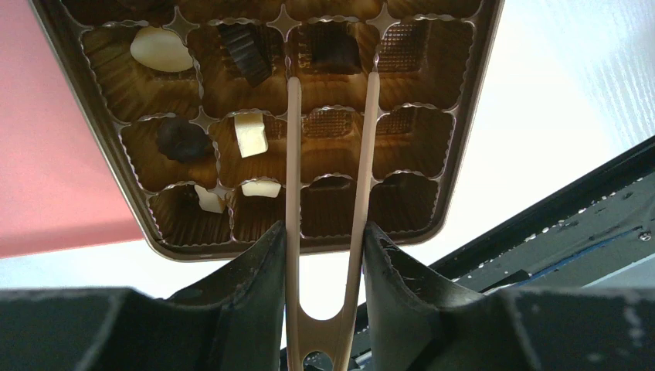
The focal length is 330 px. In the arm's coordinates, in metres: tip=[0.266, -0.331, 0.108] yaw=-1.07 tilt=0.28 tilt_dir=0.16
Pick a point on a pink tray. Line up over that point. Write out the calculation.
Pink tray: at (64, 212)
Going straight down, the gripper lands at: (313, 138)
Gap right in the image ≈ -0.188 m
Gap up in the image ≈ -0.056 m
Image right, in the arm's axes = (cos(yaw), sin(yaw)) = (cos(-1.07), sin(-1.07)) = (0.480, -0.877)
Image up, in the arm's axes = (-sin(yaw), cos(yaw)) = (0.877, 0.480)
Move = gap right × image right + gap up × image up = -0.188 × (0.480, -0.877) + (-0.056) × (0.877, 0.480) = (-0.139, 0.138) m
Target = tip + move = (0.266, -0.331) + (-0.139, 0.138) = (0.127, -0.193) m
Length of the move = √((-0.139)² + 0.138²) = 0.196 m
Lined up already (within 0.02 m)? 0.196 ≥ 0.02, so no
